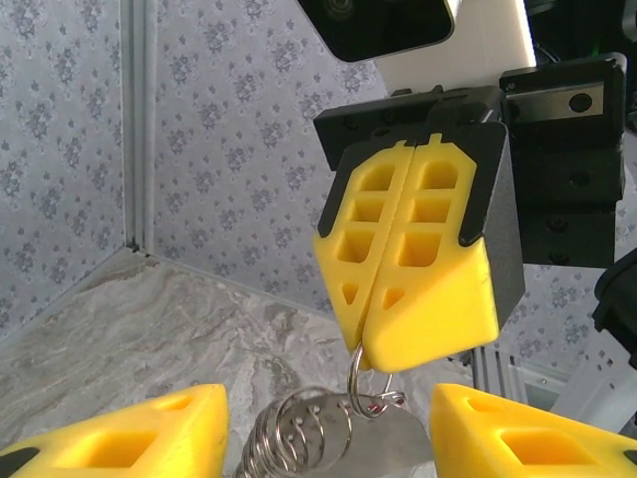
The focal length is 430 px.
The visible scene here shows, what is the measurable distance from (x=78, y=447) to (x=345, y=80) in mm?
676

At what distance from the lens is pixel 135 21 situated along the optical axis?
26.96 inches

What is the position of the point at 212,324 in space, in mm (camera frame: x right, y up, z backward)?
(-183, -148, -742)

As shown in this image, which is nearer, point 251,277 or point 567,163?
point 567,163

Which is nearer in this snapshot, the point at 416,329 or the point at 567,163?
the point at 416,329

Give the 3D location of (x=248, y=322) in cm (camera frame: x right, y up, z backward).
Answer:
(-12.4, -14.9, -76.6)

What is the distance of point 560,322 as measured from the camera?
780 mm

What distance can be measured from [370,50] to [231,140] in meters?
0.670

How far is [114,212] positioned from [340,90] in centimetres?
48.8

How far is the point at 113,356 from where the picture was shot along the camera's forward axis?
25.35 inches

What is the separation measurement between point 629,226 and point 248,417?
66.2cm

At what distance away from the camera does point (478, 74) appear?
141mm

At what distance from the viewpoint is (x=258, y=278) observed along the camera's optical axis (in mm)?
908

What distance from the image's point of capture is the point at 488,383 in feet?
2.505

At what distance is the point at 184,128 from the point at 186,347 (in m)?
0.387

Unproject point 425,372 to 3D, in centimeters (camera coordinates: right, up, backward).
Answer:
(18.9, -23.7, -75.5)

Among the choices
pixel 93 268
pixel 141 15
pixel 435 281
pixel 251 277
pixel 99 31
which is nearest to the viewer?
pixel 435 281

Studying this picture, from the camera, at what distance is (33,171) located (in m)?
0.604

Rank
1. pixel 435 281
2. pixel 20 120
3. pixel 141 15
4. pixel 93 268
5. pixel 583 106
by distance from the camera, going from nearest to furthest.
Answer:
pixel 435 281 < pixel 583 106 < pixel 20 120 < pixel 141 15 < pixel 93 268

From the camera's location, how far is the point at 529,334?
809mm

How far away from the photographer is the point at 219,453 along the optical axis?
0.089 metres

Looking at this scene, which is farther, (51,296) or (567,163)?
(51,296)

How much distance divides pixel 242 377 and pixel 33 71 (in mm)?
509
